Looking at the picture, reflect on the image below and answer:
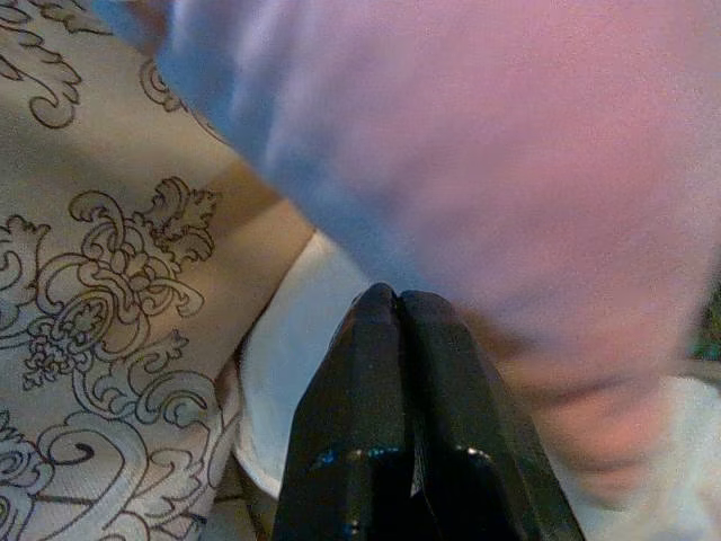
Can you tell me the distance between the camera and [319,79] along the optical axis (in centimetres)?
9.3

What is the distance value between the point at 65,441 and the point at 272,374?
110mm

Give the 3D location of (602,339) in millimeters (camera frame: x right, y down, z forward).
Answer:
(54, 16, 100)

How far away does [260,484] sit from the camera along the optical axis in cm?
26.6

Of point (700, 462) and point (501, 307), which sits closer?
point (501, 307)

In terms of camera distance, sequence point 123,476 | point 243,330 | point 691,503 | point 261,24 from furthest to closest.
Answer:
point 243,330 > point 123,476 > point 691,503 > point 261,24

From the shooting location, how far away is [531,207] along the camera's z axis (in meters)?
0.089

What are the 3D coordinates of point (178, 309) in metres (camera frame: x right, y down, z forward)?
(-0.102, 0.024, 0.257)

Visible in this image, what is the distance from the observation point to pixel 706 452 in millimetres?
187

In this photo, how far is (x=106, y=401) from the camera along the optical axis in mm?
231

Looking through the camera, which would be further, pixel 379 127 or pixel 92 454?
pixel 92 454

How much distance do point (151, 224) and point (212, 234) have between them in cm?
3.6

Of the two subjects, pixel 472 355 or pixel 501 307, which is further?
pixel 501 307

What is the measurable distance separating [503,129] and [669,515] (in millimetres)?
188

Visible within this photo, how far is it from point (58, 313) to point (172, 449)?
90 millimetres

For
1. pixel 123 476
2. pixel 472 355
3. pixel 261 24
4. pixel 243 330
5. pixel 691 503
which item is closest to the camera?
pixel 472 355

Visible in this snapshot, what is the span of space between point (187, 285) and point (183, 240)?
0.085 ft

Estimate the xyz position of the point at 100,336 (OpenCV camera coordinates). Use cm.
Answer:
(-13.1, 3.5, 23.0)

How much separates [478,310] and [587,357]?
0.088 ft

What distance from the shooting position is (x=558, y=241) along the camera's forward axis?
0.090 m

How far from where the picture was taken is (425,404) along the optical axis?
66mm

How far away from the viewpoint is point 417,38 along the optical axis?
8.3 cm

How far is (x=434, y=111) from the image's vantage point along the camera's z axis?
3.37 inches
